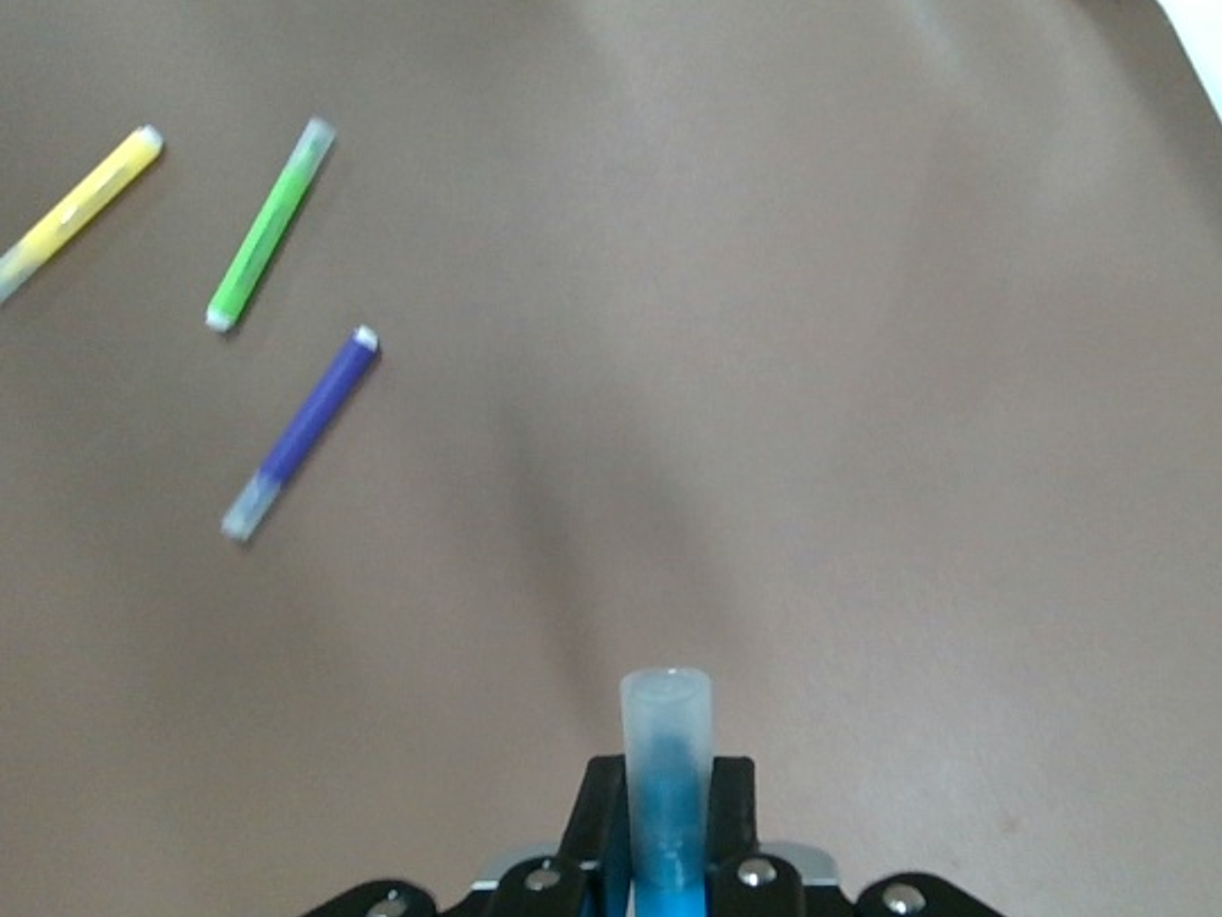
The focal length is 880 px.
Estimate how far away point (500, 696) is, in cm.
46.4
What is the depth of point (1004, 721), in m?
0.453
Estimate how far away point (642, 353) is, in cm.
48.9
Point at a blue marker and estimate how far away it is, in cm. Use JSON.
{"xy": [312, 416], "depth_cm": 48.0}
